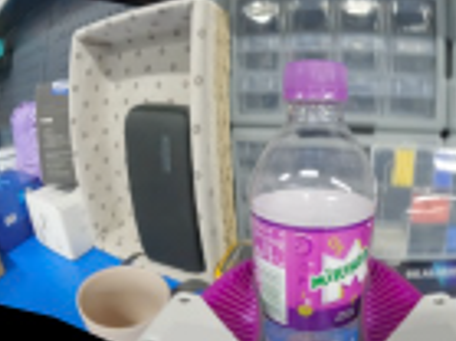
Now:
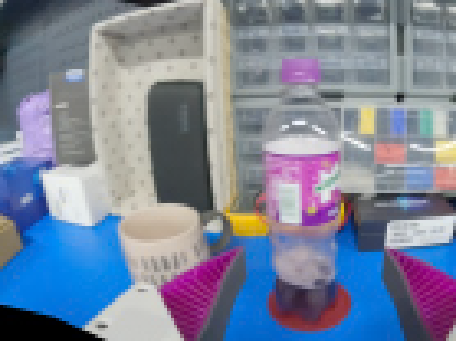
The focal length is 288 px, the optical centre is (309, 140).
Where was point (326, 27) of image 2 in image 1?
[354, 40]
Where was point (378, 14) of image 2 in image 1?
[422, 25]
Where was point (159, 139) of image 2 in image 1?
[139, 175]
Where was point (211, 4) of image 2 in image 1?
[201, 7]
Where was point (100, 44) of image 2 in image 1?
[81, 54]
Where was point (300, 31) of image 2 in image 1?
[320, 43]
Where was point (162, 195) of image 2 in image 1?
[145, 241]
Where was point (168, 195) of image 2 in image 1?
[151, 244]
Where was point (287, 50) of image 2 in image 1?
[302, 68]
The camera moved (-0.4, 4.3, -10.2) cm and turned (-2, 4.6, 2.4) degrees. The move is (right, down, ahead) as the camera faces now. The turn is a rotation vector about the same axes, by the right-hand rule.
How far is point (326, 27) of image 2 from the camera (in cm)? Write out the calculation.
In image 1: (354, 40)
Lens distortion: too large to triangulate
Estimated depth ≈ 43.0 cm
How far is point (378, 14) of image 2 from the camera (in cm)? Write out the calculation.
In image 1: (422, 25)
Lens distortion: too large to triangulate
Estimated depth ≈ 41.8 cm
